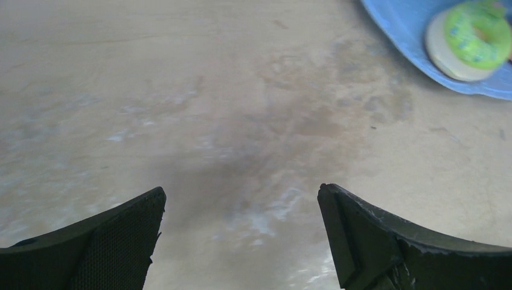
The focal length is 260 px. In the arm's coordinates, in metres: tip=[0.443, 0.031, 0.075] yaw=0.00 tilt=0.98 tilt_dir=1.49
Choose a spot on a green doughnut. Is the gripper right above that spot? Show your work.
Green doughnut: pixel (482, 54)
Spot straight below the gripper: (240, 189)
Gap right in the image ≈ 0.190 m
Gap up in the image ≈ 0.108 m
Image right, in the arm's axes = (cos(yaw), sin(yaw)) = (cos(0.00), sin(0.00)) = (1.000, 0.000)
Image up, in the arm's axes = (-sin(yaw), cos(yaw)) = (0.000, 1.000)
Move = gap right × image right + gap up × image up = 0.190 × (1.000, 0.000) + 0.108 × (0.000, 1.000) = (0.190, 0.108) m
Goal = tip + move = (0.443, 0.031) + (0.190, 0.108) = (0.633, 0.139) m
Length of the move = √(0.190² + 0.108²) = 0.219 m
Lined up (within 0.02 m)? 0.219 ≥ 0.02, so no
